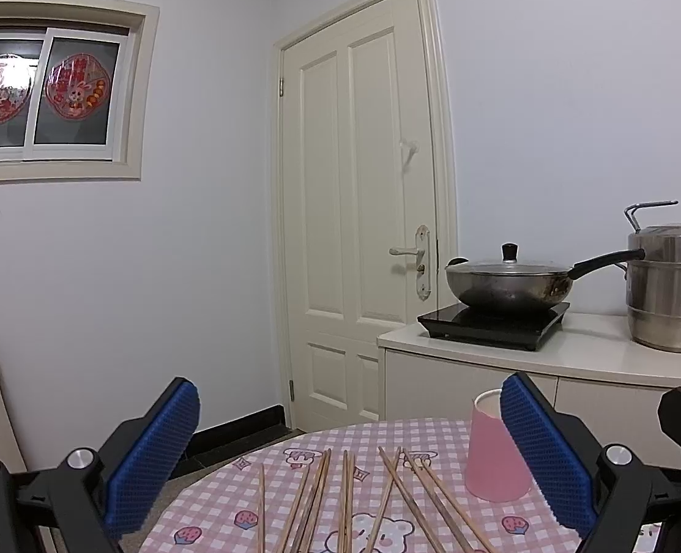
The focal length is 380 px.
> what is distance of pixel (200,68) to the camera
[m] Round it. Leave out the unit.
1.5
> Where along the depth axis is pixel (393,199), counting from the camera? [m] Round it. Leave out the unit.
1.4
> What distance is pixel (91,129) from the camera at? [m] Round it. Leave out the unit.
1.3
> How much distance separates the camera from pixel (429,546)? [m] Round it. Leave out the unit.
0.3
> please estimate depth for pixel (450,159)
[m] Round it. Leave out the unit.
1.2
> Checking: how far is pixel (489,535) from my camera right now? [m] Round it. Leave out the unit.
0.3
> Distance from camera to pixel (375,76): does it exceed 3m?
No.
